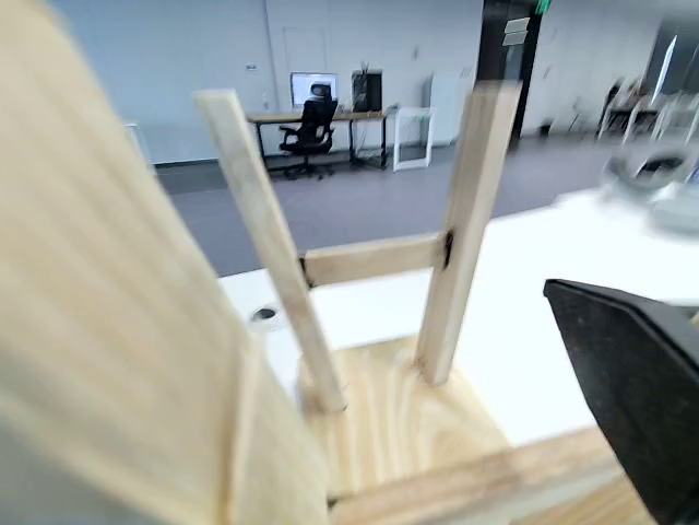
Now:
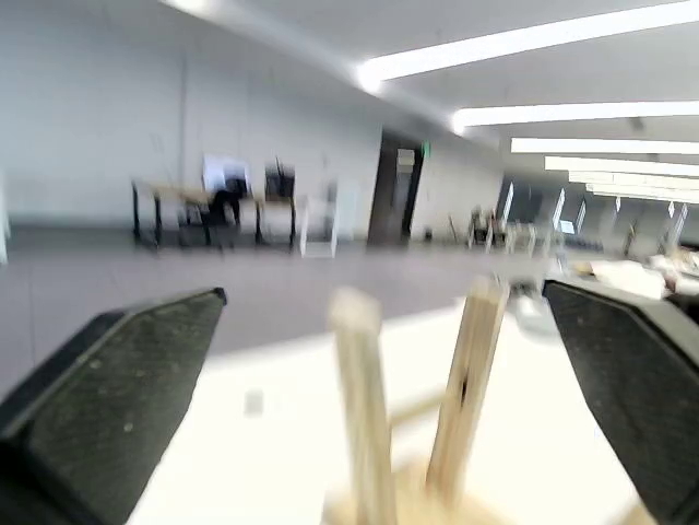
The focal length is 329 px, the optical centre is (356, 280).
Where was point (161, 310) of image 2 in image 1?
on the gripper
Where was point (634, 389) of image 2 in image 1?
on the gripper
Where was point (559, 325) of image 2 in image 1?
on the gripper
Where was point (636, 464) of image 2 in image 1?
on the gripper
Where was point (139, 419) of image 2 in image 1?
on the gripper
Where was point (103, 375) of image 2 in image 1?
on the gripper
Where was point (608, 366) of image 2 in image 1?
on the gripper
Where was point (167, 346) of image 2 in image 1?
on the gripper
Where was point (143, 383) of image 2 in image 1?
on the gripper
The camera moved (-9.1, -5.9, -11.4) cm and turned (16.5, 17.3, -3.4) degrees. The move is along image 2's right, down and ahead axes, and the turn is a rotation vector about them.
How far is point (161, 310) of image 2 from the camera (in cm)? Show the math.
In image 1: it moves with the camera, so can't triangulate
Depth by eye ~ 6.9 cm
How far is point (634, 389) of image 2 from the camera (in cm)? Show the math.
In image 1: it moves with the camera, so can't triangulate
Depth by eye ~ 6.5 cm
